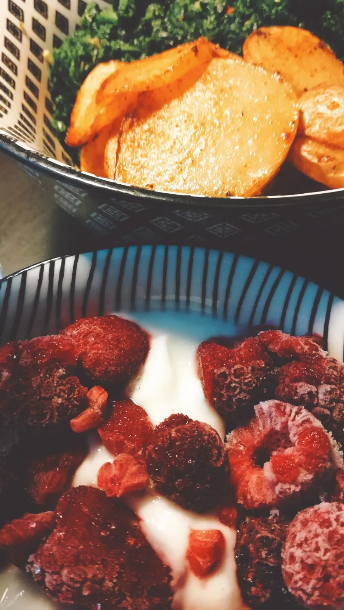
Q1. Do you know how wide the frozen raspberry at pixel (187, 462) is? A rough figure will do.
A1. 17 millimeters

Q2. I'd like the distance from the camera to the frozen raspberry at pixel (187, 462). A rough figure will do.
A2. 153 millimeters

